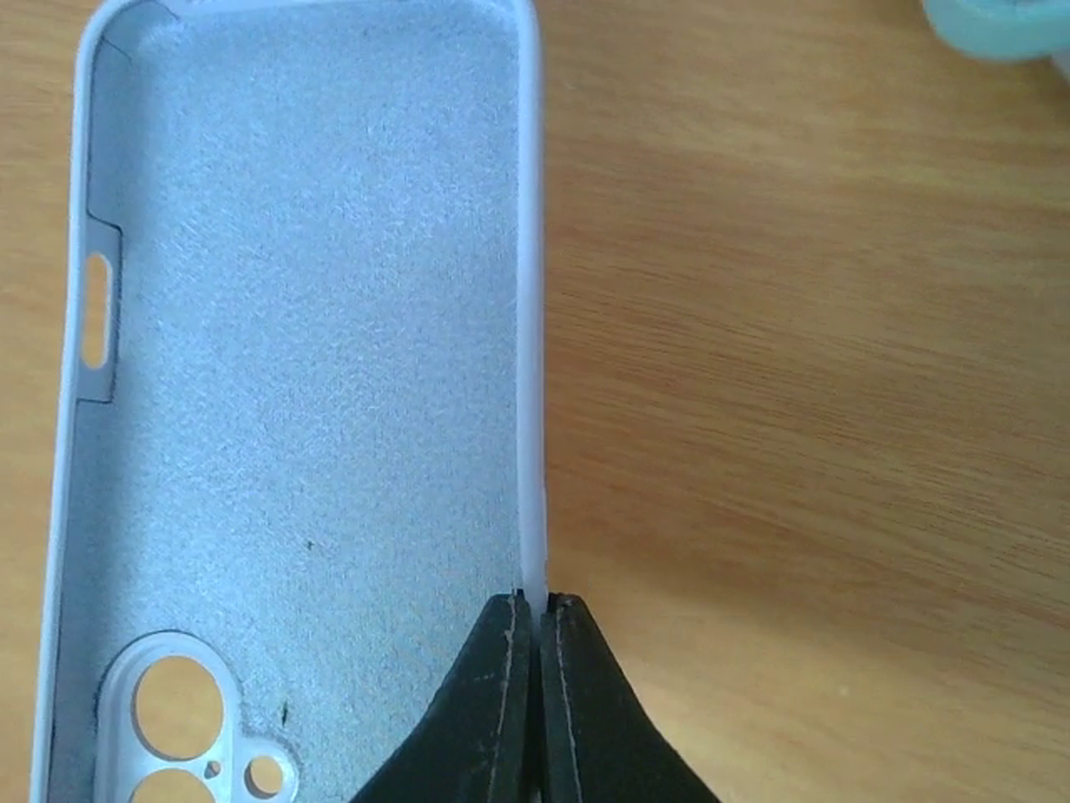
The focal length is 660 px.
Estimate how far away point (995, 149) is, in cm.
13.8
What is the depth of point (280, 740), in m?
0.10
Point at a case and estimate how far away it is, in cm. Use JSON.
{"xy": [298, 494], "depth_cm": 10.0}
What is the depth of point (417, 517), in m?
0.10
